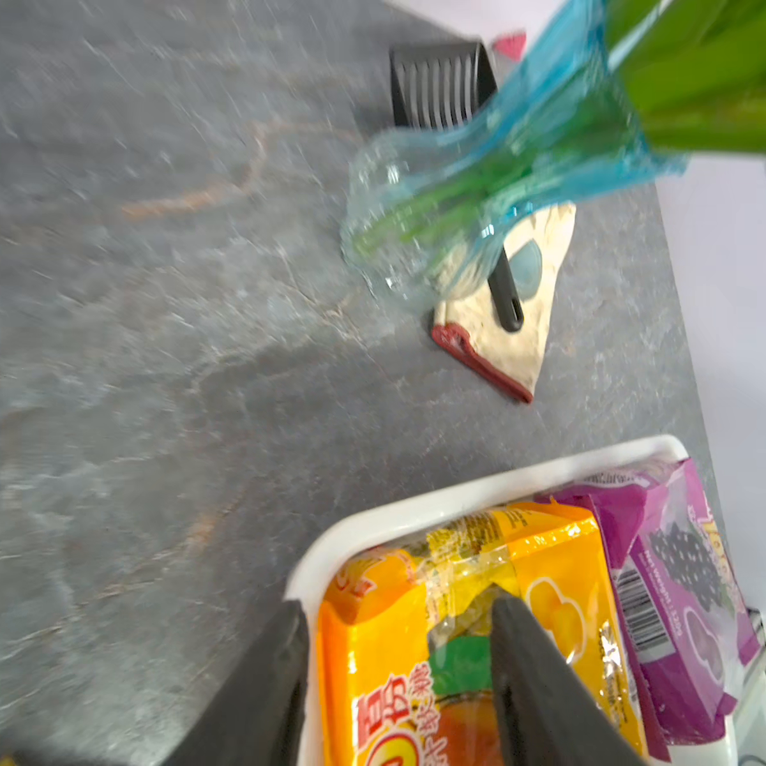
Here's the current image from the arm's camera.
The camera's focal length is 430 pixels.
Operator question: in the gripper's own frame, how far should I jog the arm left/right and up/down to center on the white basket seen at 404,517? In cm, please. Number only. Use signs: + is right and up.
[0.4, -4.7]

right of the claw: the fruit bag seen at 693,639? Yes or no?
Yes

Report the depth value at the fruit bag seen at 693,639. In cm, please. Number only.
23.3

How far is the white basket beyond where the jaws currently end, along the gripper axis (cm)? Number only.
7.9

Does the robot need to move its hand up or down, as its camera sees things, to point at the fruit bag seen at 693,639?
down

